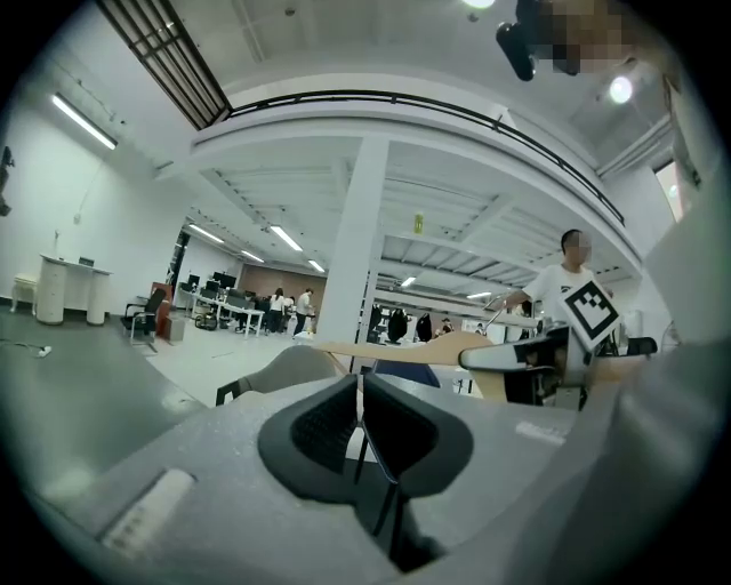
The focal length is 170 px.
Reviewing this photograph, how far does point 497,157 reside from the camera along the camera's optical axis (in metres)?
1.071

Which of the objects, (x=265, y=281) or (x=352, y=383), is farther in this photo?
(x=265, y=281)

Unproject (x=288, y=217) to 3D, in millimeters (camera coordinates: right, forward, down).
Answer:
(-1465, 3158, -1450)

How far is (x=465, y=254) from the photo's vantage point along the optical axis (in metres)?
1.150

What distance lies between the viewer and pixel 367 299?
3.363 ft

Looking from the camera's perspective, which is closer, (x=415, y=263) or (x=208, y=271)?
(x=415, y=263)

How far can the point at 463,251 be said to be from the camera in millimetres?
1084

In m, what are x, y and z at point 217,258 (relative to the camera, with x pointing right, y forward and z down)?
(-4.252, 4.195, -0.923)

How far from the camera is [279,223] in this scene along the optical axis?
135.26 inches

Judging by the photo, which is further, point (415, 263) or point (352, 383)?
point (415, 263)

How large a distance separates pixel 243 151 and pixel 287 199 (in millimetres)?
1256

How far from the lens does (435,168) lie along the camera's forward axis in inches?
50.47

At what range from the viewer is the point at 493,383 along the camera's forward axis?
0.491 feet

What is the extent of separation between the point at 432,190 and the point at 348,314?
1900 millimetres

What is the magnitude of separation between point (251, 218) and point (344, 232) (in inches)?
120.54

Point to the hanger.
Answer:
(400, 353)

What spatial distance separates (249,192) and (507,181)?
11.510ft

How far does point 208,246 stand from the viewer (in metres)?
3.928
